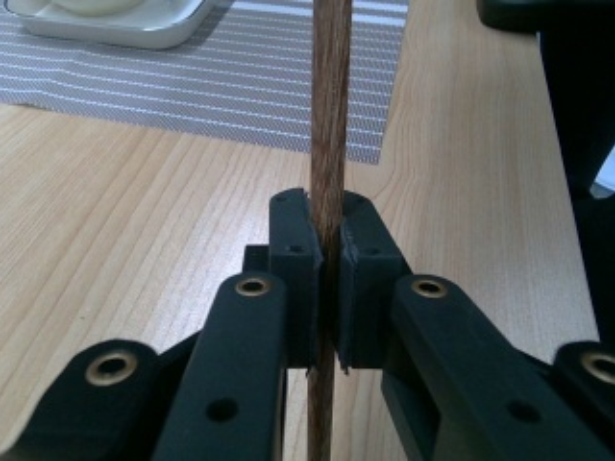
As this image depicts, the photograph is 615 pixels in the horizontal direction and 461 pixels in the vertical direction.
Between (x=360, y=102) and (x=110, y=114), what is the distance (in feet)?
0.498

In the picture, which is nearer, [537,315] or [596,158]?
[537,315]

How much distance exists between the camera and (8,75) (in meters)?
0.268

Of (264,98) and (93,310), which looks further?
(264,98)

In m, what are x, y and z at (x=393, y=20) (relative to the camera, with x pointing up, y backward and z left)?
(0.158, -0.314, -0.064)

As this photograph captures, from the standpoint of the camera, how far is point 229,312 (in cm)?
6.8

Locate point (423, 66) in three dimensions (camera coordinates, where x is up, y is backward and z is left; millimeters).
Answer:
(109, -279, -77)

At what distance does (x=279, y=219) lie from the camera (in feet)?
0.307

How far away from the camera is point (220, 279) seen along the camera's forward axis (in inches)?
7.17

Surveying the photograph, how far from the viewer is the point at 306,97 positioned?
25.7 centimetres

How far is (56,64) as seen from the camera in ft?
0.907

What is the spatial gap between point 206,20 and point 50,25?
111 mm

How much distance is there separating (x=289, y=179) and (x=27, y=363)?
141 mm

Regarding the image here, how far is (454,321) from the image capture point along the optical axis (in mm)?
67

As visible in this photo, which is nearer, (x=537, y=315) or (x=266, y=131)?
(x=537, y=315)

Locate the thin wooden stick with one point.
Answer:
(327, 116)

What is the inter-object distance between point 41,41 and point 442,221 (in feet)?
1.008

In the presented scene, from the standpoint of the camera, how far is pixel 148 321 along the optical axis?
6.68 inches
